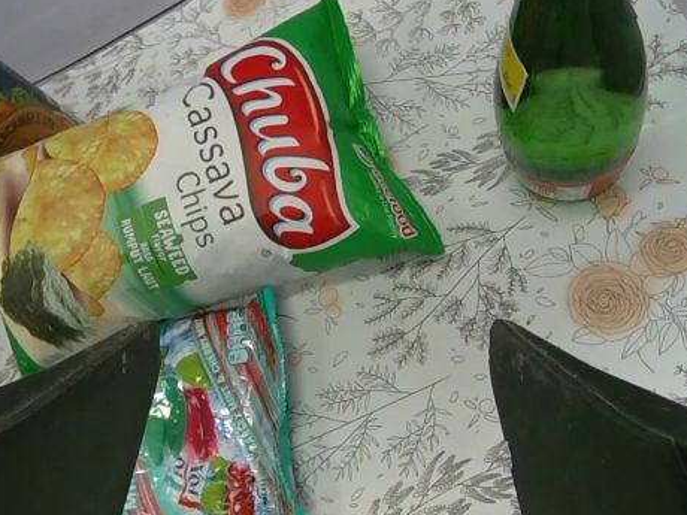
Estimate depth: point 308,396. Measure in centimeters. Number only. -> 34.6
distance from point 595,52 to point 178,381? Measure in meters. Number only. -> 0.273
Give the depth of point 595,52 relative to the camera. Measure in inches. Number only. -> 8.9
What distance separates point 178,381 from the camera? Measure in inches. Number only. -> 13.6
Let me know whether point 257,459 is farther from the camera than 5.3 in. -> Yep
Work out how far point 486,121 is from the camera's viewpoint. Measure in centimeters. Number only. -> 36.6
